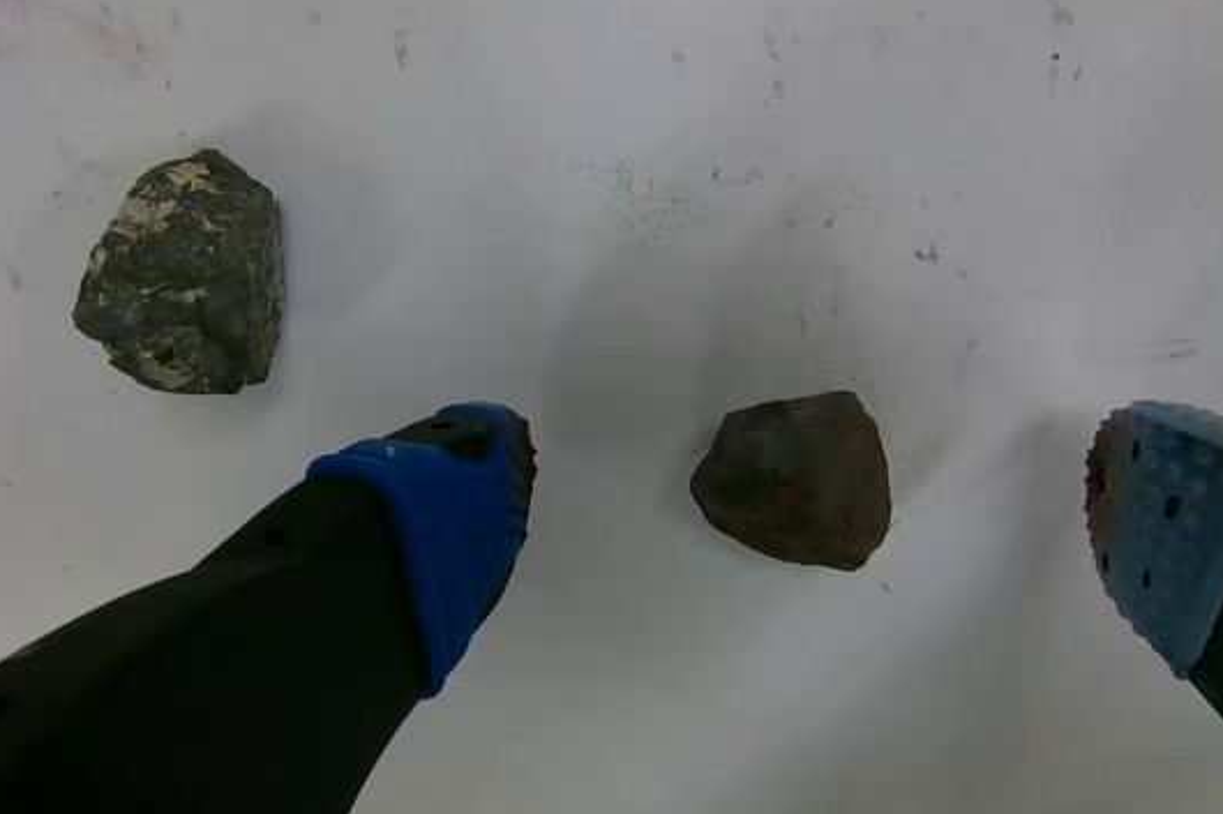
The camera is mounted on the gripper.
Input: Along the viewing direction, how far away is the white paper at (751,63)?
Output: about 4.2 inches
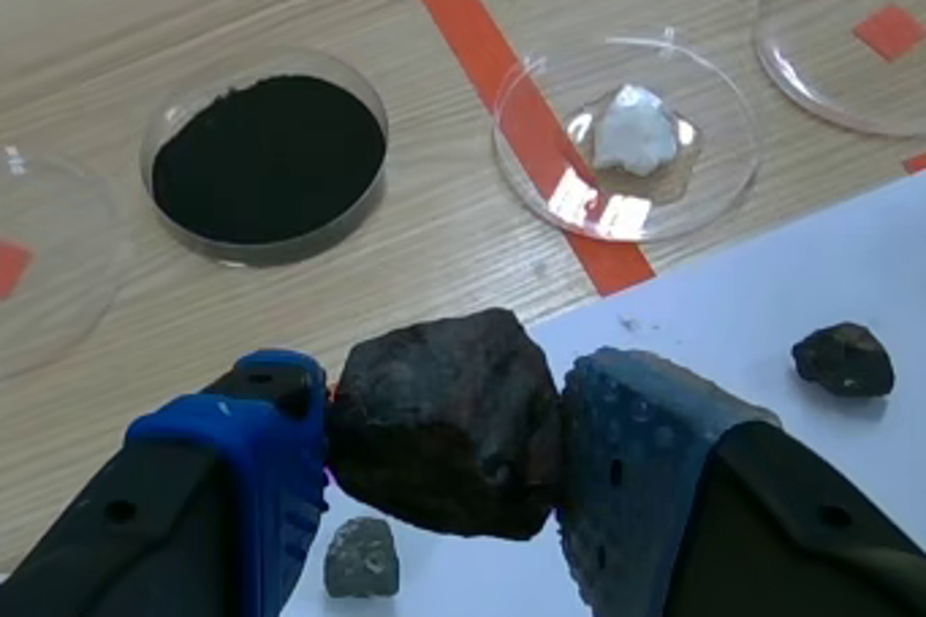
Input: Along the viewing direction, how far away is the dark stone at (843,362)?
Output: about 12.3 inches
